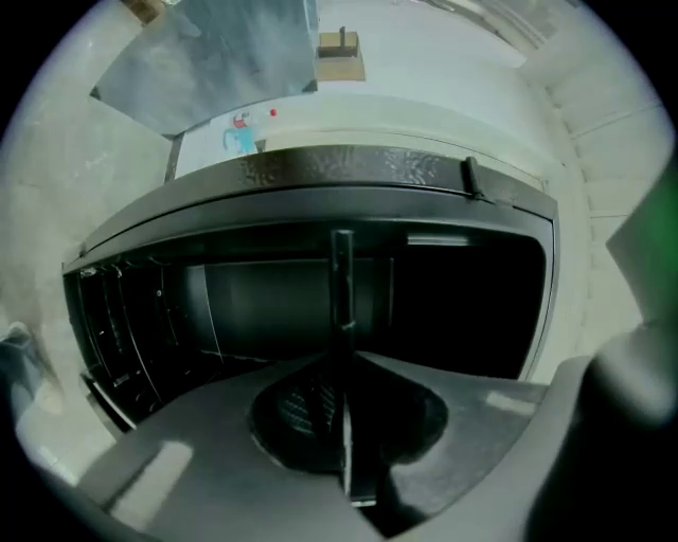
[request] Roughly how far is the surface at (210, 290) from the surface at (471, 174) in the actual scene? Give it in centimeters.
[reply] I get 51 cm.
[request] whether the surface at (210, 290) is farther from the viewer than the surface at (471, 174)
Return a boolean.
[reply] true
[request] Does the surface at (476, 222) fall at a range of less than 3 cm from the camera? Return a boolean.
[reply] false
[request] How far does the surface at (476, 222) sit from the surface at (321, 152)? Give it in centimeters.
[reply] It comes to 8 cm.
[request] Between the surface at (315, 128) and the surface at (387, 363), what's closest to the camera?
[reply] The surface at (387, 363).
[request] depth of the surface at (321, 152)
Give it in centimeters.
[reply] 6 cm or so.
